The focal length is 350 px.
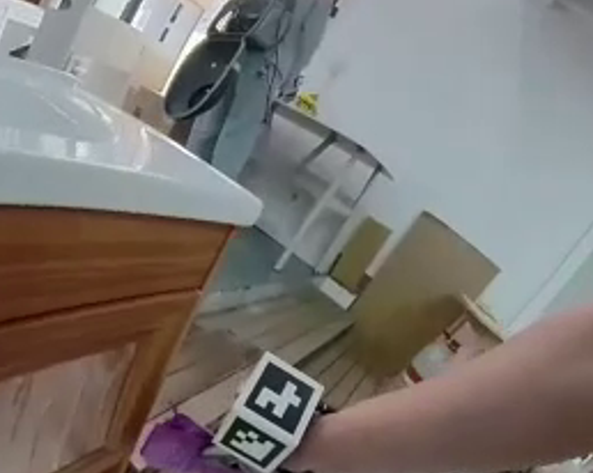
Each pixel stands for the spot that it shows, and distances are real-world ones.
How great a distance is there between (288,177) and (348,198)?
44.3 centimetres

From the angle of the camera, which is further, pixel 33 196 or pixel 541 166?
pixel 541 166

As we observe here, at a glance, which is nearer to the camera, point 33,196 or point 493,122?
point 33,196

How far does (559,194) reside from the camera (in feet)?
6.812

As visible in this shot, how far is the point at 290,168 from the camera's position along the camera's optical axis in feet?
8.097

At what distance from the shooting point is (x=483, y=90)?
7.501ft

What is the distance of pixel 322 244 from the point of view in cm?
244.0

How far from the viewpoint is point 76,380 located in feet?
0.851

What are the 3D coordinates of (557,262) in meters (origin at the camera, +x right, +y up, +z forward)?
(1.742, -0.064, 2.055)

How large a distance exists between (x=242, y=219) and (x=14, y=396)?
0.249m

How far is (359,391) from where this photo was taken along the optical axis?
170.3 cm

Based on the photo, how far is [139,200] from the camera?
23.4 centimetres

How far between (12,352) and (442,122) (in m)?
2.644

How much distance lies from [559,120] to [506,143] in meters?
0.404

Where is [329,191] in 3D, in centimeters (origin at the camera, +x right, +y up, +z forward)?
(18.0, 24.8, 197.4)

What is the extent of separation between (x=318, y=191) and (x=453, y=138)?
3.263 ft

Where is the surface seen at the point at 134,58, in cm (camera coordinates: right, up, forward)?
(-135.1, 160.6, 293.6)

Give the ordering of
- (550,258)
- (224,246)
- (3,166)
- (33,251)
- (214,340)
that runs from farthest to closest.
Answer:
(550,258) → (214,340) → (224,246) → (33,251) → (3,166)

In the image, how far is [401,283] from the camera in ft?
7.954

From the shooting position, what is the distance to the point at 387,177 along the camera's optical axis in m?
2.508

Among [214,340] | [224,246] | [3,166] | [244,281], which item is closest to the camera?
[3,166]

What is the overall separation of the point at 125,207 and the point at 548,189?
260.3cm

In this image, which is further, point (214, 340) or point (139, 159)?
point (214, 340)
